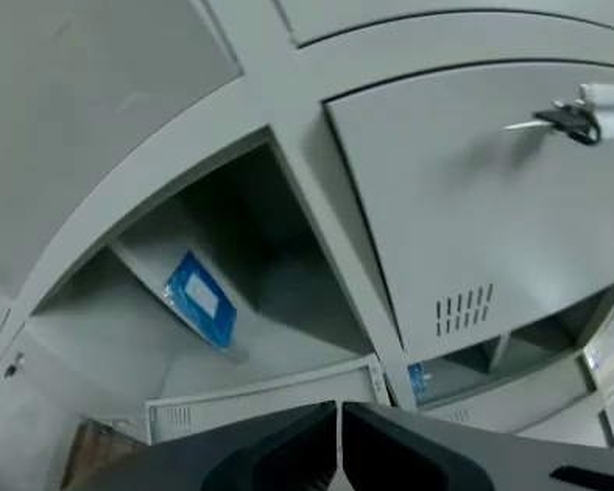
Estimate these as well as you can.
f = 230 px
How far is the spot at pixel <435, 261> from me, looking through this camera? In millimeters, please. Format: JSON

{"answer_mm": 164}

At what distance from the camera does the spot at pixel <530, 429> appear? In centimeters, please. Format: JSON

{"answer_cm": 25.0}

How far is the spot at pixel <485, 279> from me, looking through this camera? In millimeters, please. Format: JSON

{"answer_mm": 174}

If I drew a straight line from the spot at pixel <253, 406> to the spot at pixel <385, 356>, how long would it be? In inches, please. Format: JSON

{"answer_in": 7.8}

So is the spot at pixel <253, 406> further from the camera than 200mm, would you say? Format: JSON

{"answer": true}

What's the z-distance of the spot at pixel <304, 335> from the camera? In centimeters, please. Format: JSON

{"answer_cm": 34.4}

